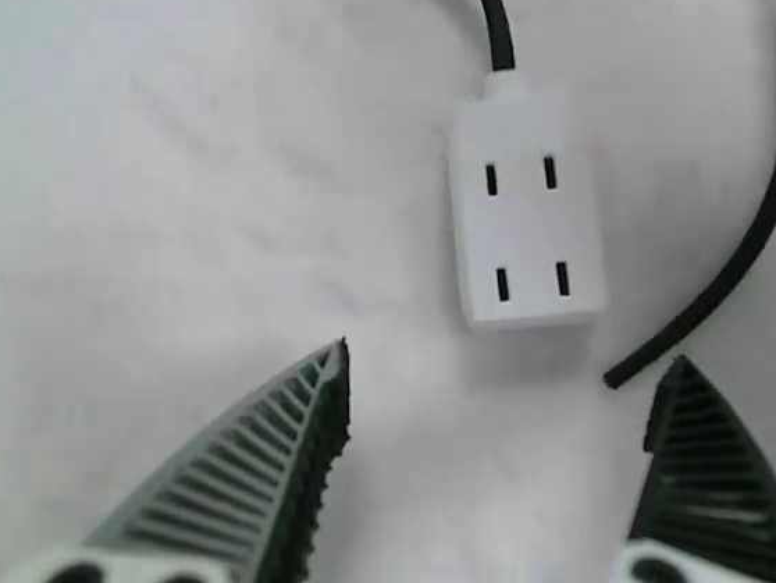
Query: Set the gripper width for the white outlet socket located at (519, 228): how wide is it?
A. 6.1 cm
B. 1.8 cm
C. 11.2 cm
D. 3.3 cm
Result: D
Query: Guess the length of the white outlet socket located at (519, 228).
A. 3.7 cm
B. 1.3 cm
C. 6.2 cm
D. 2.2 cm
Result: C
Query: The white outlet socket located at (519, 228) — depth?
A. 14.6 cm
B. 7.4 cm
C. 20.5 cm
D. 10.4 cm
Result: A
